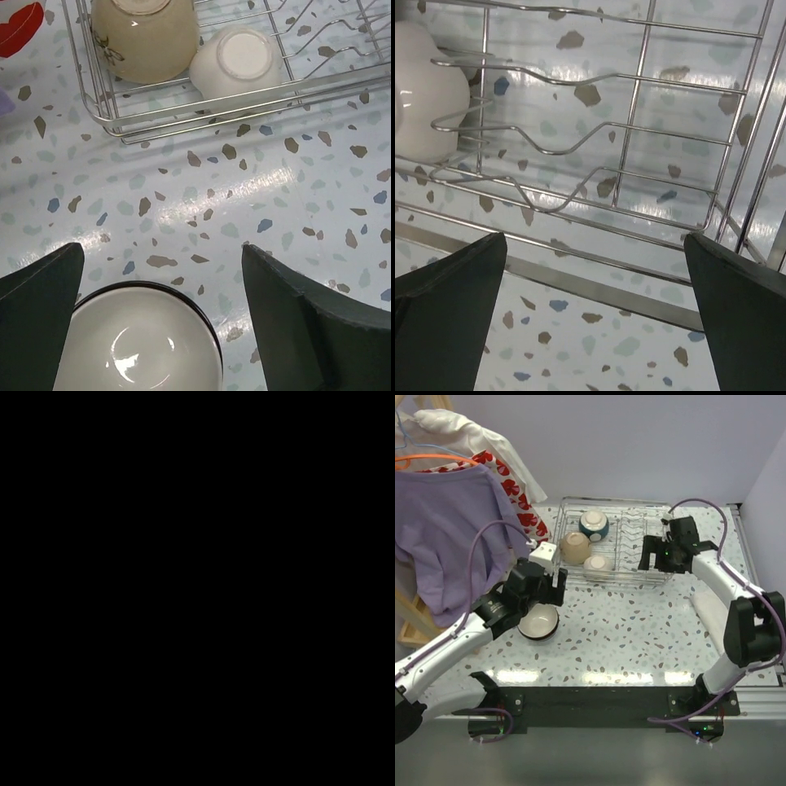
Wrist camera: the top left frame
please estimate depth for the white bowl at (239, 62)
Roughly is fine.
Approximately 0.30 metres.

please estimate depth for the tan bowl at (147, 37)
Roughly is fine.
Approximately 0.29 metres.

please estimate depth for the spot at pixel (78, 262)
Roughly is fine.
Approximately 0.14 metres.

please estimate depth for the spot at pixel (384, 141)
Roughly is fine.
Approximately 0.37 metres.

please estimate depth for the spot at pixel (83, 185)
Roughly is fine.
Approximately 0.33 metres.

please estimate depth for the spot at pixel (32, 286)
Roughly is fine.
Approximately 0.09 metres.

